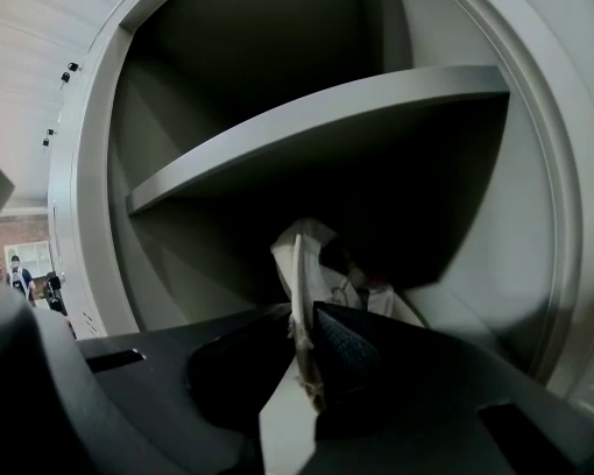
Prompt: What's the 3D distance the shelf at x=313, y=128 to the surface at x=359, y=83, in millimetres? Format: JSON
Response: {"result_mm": 34}

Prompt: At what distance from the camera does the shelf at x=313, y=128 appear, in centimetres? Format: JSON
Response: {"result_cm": 7.8}

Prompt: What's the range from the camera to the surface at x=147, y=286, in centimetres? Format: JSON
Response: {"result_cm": 15.1}

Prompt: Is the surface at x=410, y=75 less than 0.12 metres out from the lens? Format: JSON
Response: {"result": true}

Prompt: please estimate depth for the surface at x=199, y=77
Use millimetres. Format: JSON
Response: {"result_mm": 222}

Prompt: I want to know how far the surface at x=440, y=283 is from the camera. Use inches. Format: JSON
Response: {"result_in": 8.8}

